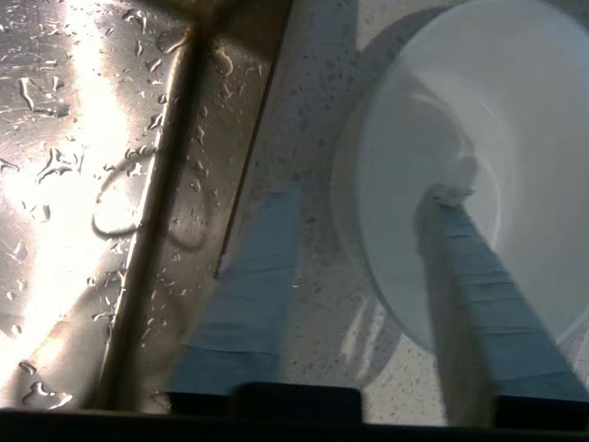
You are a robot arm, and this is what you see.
Camera distance of the point at column 35, row 178, in millimetres? Around 319 mm.
Please determine how far apart the point at column 27, row 85 and the point at column 18, row 169 are. Give it in millimetres. Roughly 63 mm in a straight line.
What's the camera's distance to the point at column 27, row 85, in millimetres? 309 mm from the camera.
How far does the camera sit from the point at column 15, row 156, in millimetres? The depth is 312 mm.
Estimate depth: the point at column 37, row 140. Give it in millimetres. 315 mm from the camera.
